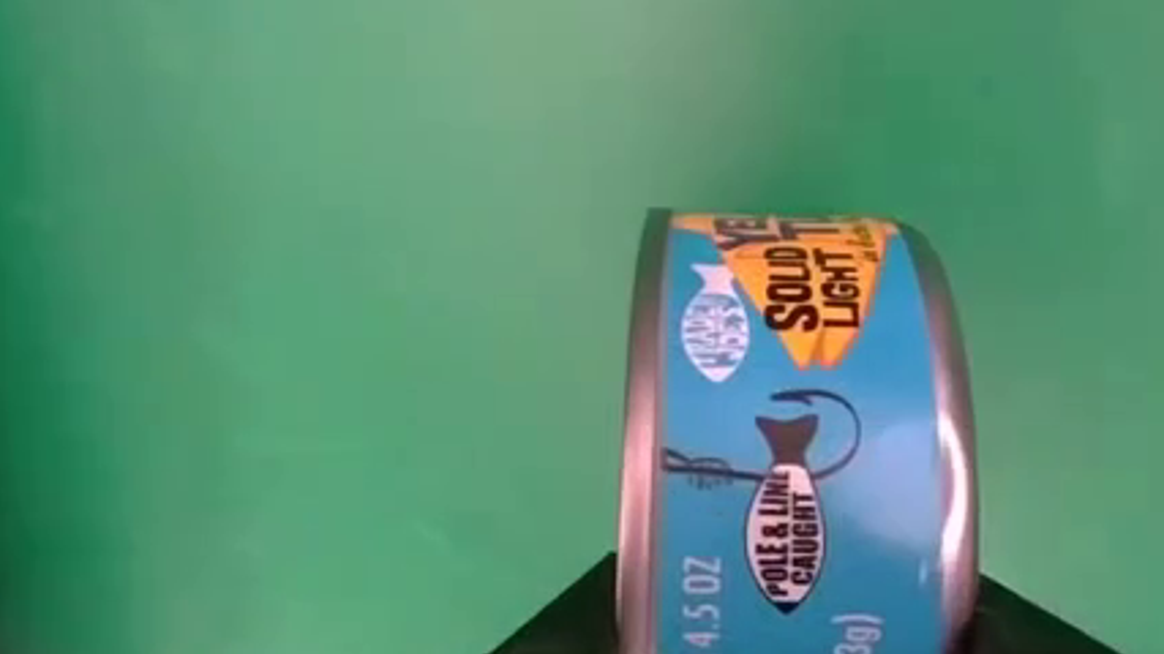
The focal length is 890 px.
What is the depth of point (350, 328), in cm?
19.4
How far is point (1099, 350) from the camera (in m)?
0.177
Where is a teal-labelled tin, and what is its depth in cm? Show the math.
Pixel: (797, 508)
Opposite edges: (623, 532), (974, 537)
Apparent size = √((974 - 623)² + (537 - 532)²) = 351 px
Actual size ≈ 3.3 cm
Depth = focal length · actual size / apparent size = 890 · 3.3 / 351 = 8.4 cm
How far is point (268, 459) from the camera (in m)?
0.211
